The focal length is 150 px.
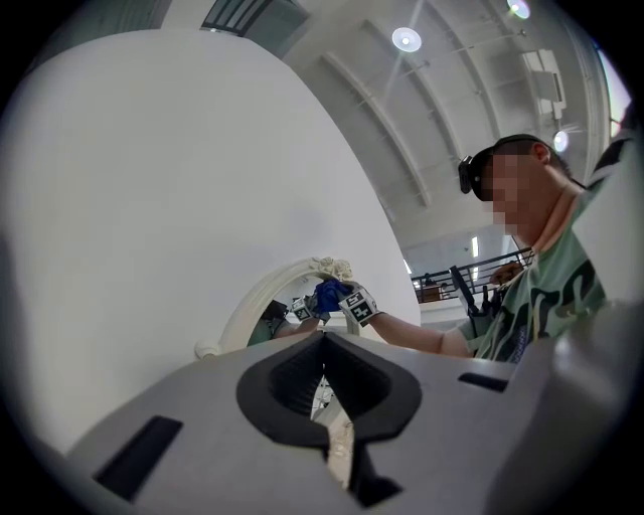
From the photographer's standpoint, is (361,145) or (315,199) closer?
(315,199)

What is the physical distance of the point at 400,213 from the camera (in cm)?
550.9

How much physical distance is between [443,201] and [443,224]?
0.87m

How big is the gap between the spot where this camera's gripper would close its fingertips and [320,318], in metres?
0.45

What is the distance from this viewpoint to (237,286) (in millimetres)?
345

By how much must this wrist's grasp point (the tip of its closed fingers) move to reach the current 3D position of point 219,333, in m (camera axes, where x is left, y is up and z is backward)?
(0.236, -0.116, -0.173)

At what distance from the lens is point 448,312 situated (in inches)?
114.69

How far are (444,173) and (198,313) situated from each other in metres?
6.49

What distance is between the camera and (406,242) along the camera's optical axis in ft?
18.03

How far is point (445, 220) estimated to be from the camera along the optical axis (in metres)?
4.65

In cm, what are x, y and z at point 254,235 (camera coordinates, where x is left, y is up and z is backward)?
(19.3, 6.3, -41.1)

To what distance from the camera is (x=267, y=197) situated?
47.5 cm

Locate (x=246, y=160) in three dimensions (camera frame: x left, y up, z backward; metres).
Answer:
(0.263, 0.339, -0.443)

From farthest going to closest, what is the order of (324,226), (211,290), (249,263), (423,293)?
(423,293)
(324,226)
(249,263)
(211,290)

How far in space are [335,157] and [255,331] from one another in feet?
3.91

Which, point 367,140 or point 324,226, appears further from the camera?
point 367,140

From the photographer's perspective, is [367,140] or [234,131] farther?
[367,140]

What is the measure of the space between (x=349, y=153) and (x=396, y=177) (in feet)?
14.10

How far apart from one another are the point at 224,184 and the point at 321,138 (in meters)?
0.94

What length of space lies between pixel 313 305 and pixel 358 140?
205.91 inches

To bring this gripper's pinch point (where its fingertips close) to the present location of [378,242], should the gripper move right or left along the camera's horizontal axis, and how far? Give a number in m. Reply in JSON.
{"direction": "right", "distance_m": 0.437}

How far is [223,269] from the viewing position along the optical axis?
0.33m

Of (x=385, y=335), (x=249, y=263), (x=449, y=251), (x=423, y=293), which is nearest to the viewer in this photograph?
(x=249, y=263)

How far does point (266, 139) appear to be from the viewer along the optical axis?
0.54 m

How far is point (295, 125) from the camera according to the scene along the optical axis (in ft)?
2.46

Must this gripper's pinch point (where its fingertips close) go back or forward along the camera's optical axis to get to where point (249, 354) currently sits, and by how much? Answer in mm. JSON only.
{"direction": "back", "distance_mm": 38}

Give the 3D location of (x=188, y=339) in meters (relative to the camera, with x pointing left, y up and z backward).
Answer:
(0.276, -0.170, -0.233)
